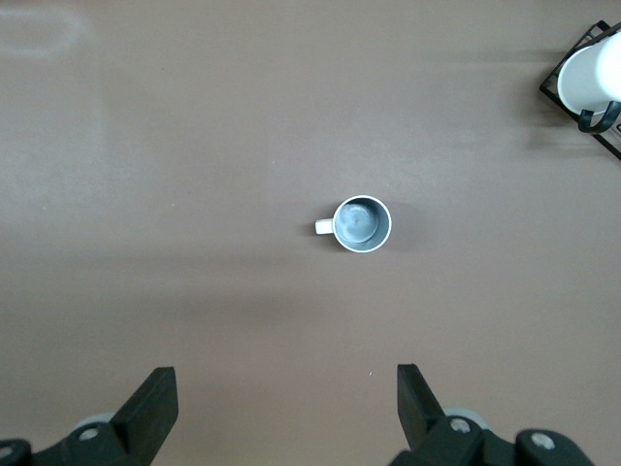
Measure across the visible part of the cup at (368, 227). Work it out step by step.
Physical size ≈ 9.8 cm
Endpoints: (335, 210), (387, 237)
Size in the image = √((387 − 335)² + (237 − 210)²) = 59 px
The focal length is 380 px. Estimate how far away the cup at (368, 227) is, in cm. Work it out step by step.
Depth = focal length × physical size / size in the image = 380 × 9.8 / 59 = 63.1 cm
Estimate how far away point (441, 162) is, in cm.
62.3
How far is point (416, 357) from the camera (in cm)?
65.4
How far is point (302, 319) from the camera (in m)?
0.655
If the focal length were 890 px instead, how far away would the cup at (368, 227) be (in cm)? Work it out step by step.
Depth = focal length × physical size / size in the image = 890 × 9.8 / 59 = 147.8 cm
